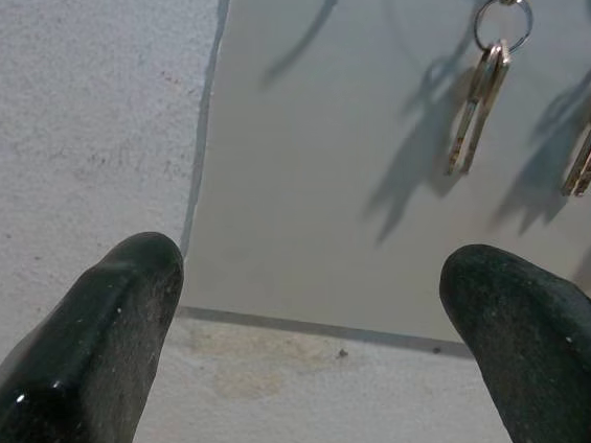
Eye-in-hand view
Between point (x=276, y=307) and point (x=194, y=19), which is further from where the shot was taken?
Answer:
point (x=276, y=307)
Estimate the distance from the camera to point (x=390, y=10). Answer in mm. Just the number.
Answer:
180
Where along the depth axis is point (x=369, y=107), counting from the camera? Answer in mm. Just the number.
Answer:
192
Is point (x=117, y=23) less than 400 millimeters from the camera?
Answer:
yes
Let me know whether point (x=351, y=238) is farther from the camera than 400 millimeters.
Answer:
no
distance from camera to point (x=315, y=180)? Answer in mm. Just the number.
Answer:
202
